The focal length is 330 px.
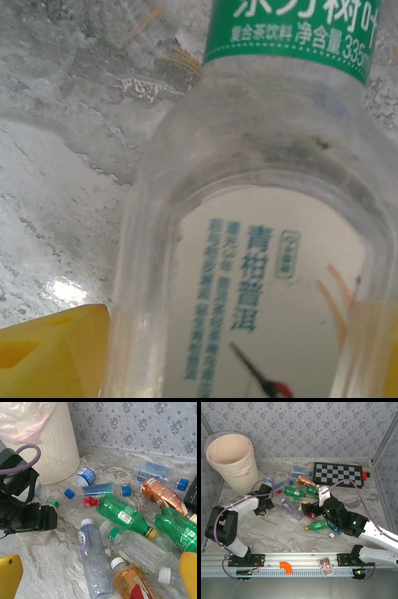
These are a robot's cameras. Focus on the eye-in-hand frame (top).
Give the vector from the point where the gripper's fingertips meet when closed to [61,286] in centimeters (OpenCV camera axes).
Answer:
(-5.7, -0.4, 2.5)

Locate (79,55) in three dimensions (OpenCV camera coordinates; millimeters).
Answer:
(-38, -46, 107)

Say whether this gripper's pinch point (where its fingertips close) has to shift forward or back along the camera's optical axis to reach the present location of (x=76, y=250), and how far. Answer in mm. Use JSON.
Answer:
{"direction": "forward", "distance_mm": 23}

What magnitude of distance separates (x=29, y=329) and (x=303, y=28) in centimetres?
8.7

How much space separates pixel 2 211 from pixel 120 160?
44mm

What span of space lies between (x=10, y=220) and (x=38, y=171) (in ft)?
0.064

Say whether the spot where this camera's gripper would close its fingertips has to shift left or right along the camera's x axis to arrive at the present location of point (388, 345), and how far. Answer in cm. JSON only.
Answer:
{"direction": "right", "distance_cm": 3.3}

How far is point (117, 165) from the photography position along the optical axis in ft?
0.365

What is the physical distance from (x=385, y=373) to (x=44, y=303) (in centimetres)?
10.8

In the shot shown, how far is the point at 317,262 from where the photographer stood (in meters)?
0.061

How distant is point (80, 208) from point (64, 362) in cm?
5.4

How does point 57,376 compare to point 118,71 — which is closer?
point 57,376

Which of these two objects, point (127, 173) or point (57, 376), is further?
point (127, 173)

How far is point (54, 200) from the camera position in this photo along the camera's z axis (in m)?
0.114

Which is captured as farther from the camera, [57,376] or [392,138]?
[392,138]

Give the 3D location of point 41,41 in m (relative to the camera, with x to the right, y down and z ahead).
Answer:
(-0.050, -0.050, 0.107)

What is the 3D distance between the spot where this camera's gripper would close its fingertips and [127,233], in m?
0.045

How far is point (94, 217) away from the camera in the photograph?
0.114m

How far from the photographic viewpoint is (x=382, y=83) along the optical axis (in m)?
0.105

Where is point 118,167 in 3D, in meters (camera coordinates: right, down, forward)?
(-0.027, -0.011, 0.111)

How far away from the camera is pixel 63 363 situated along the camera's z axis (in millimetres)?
71

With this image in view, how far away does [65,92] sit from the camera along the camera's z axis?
0.357 feet

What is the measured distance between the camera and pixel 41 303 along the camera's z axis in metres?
0.119

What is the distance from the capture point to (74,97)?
109mm
